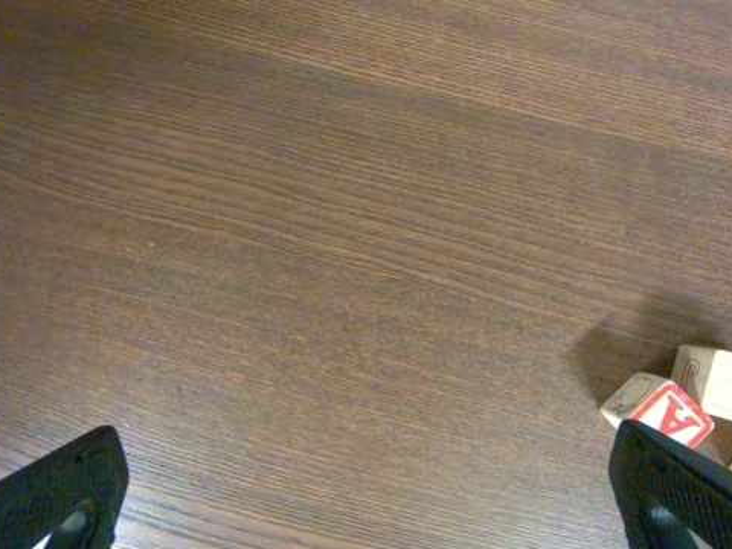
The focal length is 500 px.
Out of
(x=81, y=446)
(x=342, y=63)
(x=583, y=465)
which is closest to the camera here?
(x=81, y=446)

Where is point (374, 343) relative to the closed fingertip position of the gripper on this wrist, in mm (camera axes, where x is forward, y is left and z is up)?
(173, -4, -3)

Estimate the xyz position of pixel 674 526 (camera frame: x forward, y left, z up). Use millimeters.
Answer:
(77, -49, -40)

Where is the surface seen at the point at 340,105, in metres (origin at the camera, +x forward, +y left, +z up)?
(0.279, 0.014, 0.095)

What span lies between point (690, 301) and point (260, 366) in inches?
9.18

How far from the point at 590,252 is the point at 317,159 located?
6.20 inches

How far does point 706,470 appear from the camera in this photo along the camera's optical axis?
7.4cm

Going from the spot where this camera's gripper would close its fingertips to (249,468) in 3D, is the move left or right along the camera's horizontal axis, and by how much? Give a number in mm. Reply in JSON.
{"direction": "left", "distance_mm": 63}

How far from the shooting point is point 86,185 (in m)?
0.285

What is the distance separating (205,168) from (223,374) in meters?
0.116

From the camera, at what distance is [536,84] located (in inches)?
10.77

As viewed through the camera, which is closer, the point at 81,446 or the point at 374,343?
the point at 81,446

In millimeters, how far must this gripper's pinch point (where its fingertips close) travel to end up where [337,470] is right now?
184

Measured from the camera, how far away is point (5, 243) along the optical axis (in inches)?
11.23

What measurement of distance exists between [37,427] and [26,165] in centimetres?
15.0

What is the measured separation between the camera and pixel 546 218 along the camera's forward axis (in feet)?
0.877

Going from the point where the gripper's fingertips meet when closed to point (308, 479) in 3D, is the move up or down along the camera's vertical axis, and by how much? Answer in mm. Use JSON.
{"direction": "down", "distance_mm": 76}

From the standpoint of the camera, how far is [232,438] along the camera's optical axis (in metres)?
0.269

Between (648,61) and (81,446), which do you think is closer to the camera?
(81,446)

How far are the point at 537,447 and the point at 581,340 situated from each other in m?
0.061

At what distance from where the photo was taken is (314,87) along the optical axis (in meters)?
0.281

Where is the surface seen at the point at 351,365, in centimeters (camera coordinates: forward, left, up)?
(26.8, 0.8, -4.9)

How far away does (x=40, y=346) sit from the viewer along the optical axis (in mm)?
279

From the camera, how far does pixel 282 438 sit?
267 millimetres

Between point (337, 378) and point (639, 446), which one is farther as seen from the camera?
point (337, 378)

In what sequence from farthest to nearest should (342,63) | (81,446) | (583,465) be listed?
(342,63), (583,465), (81,446)

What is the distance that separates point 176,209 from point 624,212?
0.812 feet
